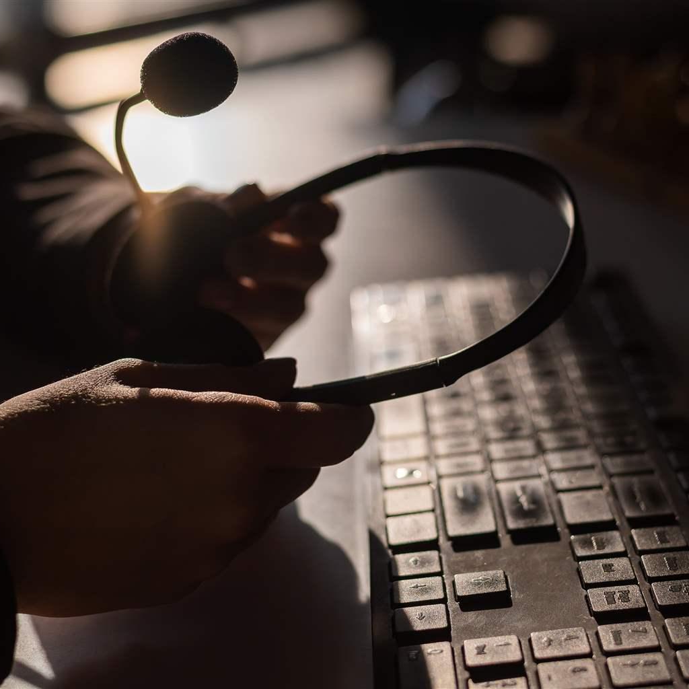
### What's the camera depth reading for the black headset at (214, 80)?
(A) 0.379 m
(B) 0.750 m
A

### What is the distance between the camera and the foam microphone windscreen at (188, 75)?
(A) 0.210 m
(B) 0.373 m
B

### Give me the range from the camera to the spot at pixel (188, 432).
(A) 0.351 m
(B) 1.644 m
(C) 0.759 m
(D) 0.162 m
A

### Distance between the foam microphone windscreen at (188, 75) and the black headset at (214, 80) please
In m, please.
0.010 m

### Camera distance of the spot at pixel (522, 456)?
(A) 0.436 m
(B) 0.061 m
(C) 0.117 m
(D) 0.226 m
A

